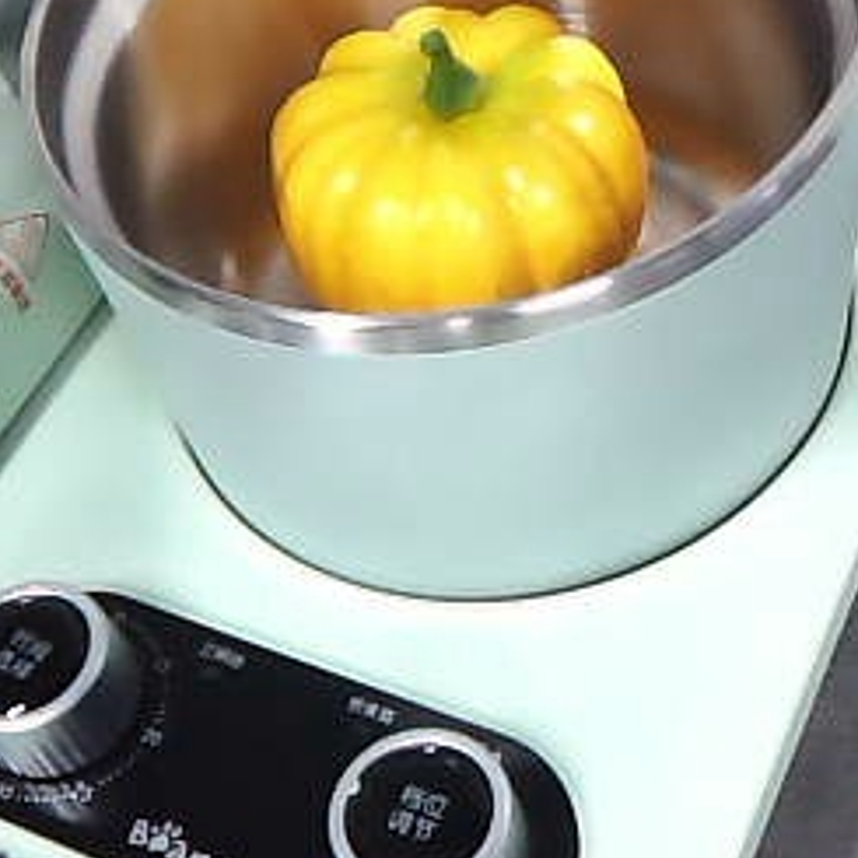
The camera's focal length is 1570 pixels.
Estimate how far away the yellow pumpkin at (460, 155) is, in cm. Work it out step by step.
Real size ≈ 7.6 cm
Edges: (276, 202), (636, 112)
Apparent size = √((636 - 276)² + (202 - 112)²) = 371 px
Distance from the camera = focal length · real size / apparent size = 1570 · 7.6 / 371 = 32.2 cm
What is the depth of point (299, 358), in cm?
25.8
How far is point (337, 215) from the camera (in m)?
0.315
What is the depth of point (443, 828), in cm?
27.3
